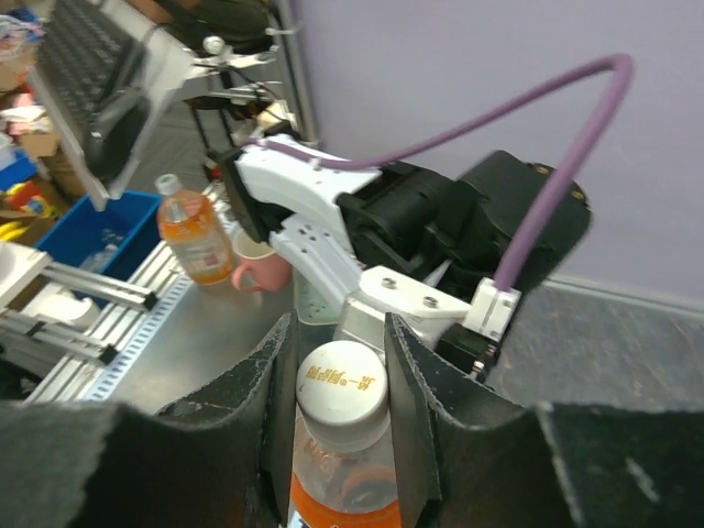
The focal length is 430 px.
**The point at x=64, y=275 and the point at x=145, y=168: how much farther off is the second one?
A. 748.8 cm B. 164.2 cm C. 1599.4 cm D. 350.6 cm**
B.

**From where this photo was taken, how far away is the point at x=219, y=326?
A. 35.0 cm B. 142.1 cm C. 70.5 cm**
C.

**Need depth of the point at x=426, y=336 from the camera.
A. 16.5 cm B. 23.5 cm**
A.

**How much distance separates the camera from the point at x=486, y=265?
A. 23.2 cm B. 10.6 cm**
A.

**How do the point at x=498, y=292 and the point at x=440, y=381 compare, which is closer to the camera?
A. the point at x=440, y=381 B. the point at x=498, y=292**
A.

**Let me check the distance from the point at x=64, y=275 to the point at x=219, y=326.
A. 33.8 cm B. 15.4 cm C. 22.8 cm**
A.

